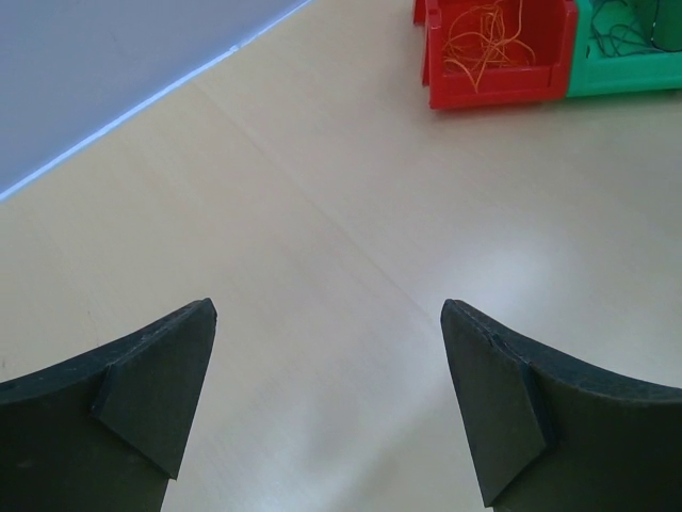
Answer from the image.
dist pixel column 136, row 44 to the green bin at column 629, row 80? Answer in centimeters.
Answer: about 45.7 cm
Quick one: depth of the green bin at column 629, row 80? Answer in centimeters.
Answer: about 35.9 cm
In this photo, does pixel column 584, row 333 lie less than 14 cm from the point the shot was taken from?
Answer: nope
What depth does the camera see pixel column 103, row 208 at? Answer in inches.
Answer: about 15.5 in
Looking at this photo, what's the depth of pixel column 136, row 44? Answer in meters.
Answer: about 0.404 m
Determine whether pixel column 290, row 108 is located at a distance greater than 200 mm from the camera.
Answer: yep
